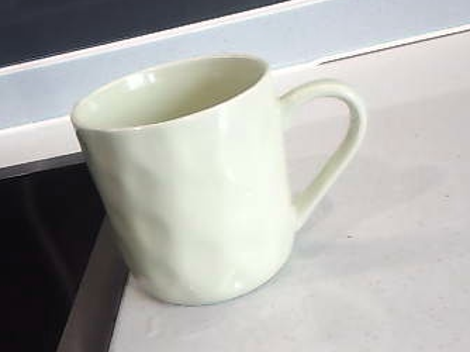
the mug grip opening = 12 cm.
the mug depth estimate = 25 cm.
